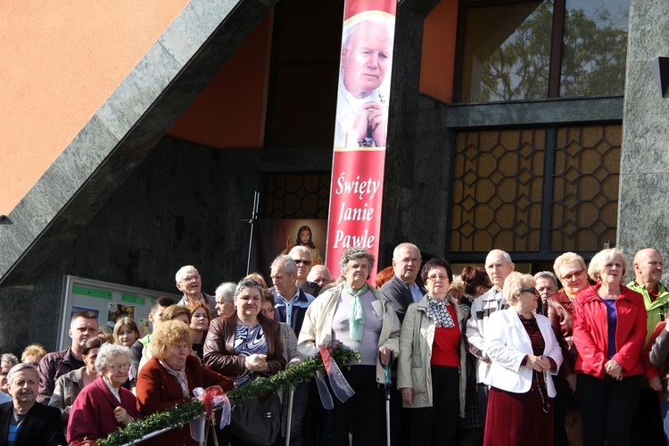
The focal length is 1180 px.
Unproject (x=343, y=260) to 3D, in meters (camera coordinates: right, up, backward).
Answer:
(0.08, -0.31, -9.76)

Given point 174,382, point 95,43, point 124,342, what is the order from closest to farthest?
point 174,382 < point 124,342 < point 95,43

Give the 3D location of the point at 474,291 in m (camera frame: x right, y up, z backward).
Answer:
(1.22, -0.59, -10.23)

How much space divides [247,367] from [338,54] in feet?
27.7

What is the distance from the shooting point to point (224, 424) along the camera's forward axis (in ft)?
28.5

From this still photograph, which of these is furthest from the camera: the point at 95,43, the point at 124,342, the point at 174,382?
the point at 95,43

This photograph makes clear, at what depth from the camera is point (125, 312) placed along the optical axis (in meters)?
15.2

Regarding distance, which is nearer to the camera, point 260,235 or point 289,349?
point 289,349

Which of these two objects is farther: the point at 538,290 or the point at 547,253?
the point at 547,253

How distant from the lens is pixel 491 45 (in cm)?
1529

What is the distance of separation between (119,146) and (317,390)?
4938 mm

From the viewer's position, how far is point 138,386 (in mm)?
8609

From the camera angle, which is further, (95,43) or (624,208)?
(95,43)

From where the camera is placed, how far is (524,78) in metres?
15.0

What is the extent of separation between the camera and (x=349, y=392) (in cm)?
927

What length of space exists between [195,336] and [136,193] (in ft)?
19.8

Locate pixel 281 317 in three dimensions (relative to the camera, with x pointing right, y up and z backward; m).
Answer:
(-0.46, -0.83, -10.30)

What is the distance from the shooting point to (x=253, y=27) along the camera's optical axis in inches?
533

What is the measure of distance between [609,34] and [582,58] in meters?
0.45

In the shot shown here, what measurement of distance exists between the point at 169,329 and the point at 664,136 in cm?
492

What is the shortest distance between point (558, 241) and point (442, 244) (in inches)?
56.0

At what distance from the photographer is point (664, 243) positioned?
10.4 m

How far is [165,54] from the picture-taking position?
43.9 feet
